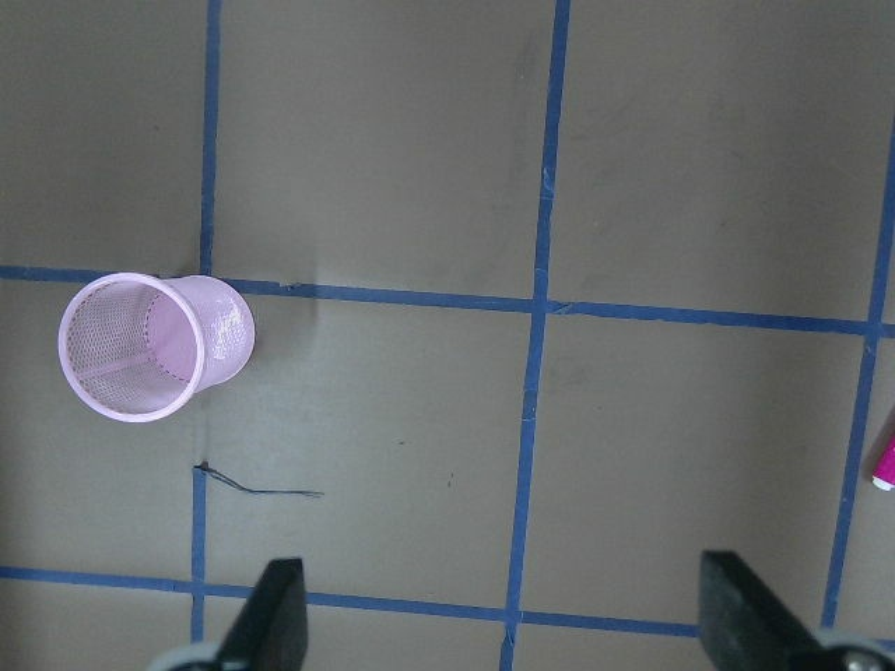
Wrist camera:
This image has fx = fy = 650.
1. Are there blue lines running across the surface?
Yes, they form a grid.
2. Do you know how far the fingertips are from the cup at (151, 344)? Tell me briefly.
roughly 40.6 cm
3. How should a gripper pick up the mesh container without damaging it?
Grip it gently by the rim.
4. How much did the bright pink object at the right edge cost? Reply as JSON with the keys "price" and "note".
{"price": null, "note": "The photo can't show what it cost."}
